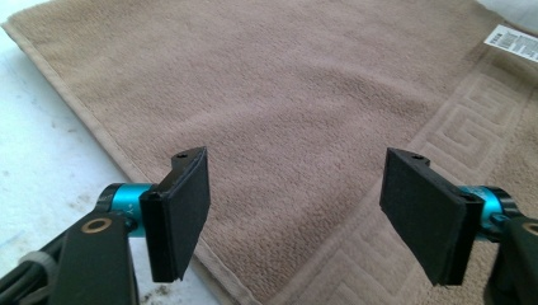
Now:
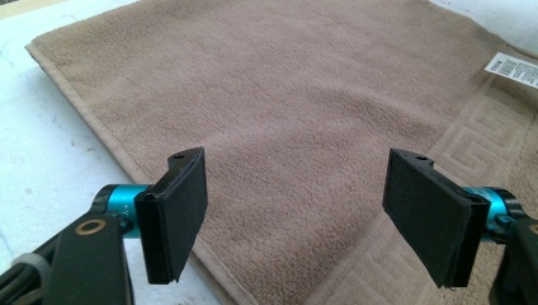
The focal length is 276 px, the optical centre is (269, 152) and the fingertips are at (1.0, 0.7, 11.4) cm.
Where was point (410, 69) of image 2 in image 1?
[404, 46]
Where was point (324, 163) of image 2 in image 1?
[312, 141]
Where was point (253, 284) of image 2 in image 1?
[236, 263]
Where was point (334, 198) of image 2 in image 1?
[322, 177]
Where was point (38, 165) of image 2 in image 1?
[16, 147]
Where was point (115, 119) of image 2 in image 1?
[96, 99]
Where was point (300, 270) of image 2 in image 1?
[285, 248]
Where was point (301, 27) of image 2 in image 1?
[292, 5]
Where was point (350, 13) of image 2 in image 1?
out of view
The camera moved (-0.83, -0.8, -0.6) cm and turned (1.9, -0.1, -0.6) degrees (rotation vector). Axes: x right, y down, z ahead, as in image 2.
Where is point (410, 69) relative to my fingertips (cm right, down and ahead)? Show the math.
Same point in image 1: (404, 46)
Lens distortion: small
With the camera's turn undone = (404, 46) rotated by (-1.9, 0.1, 0.6) degrees = (404, 58)
Disparity in y = 58 - 69 = -11 px
Pixels from centre = 58 - 152 = -94 px
Depth = (focal length * move down - pixels from centre * move ahead) / disparity = (276 * (-0.8) - (-94) * (-0.6)) / (-11) = (-220.8 - 56.4) / (-11) = -277.2 / (-11) = 25.2 cm
Right of the camera ≈ 13.0 cm
Down from the camera ≈ -7.7 cm
From the fingertips = (right, down, depth) - fingertips = (13.0, -7.7, 25.2) - (1.0, 0.7, 11.4) = (12.0, -8.4, 13.8) cm
Between the fingers? no
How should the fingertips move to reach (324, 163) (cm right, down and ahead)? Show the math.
Same point in image 1: (312, 141)
Lens distortion: small
With the camera's turn undone = (312, 141) rotated by (-1.9, 0.1, 0.6) degrees = (313, 151)
Disparity in y = 151 - 163 = -12 px
Pixels from centre = 151 - 152 = -1 px
Depth = (focal length * move down - pixels from centre * move ahead) / disparity = (276 * (-0.8) - (-1) * (-0.6)) / (-12) = (-220.8 - 0.6) / (-12) = -221.4 / (-12) = 18.4 cm
Right of the camera = (x - centre x) * depth / focal length = (324 - 269) * 18.4 / 276 = 3.7 cm
Down from the camera = (y - centre y) * depth / focal length = (163 - 152) * 18.4 / 276 = 0.7 cm
From the fingertips = (right, down, depth) - fingertips = (3.7, 0.7, 18.4) - (1.0, 0.7, 11.4) = (2.7, 0.0, 7.0) cm
Between the fingers? no
